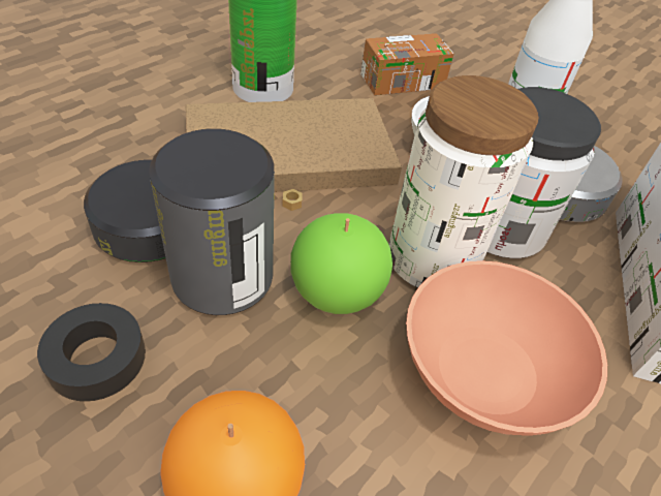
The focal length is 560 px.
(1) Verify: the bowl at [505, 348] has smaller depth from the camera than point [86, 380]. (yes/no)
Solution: no
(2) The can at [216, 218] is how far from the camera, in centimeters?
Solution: 31.9
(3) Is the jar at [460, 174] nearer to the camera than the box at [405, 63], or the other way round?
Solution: jar
